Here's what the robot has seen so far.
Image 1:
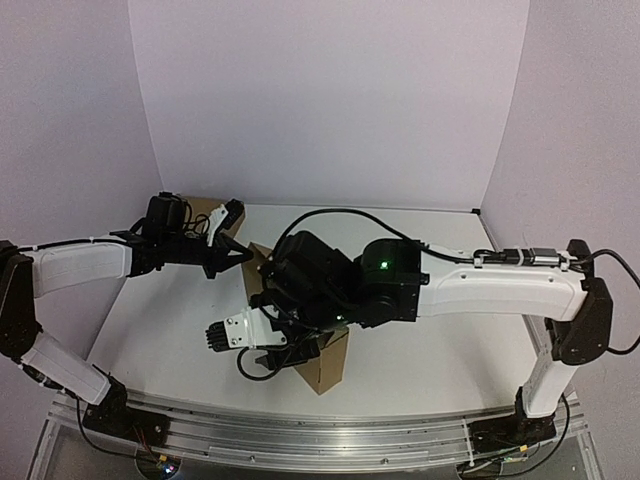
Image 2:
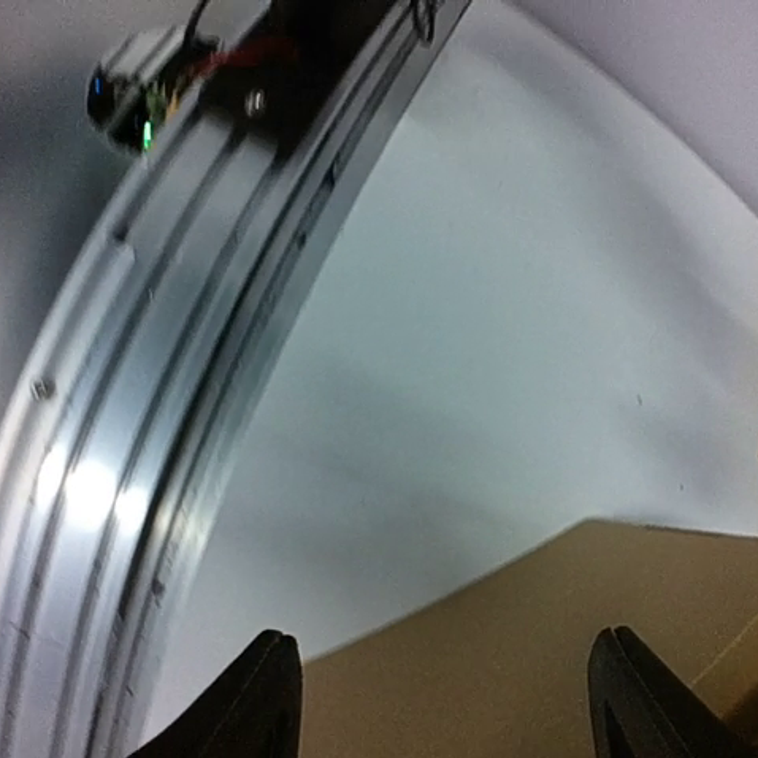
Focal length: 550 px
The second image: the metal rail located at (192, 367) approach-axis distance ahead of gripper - 179 mm.
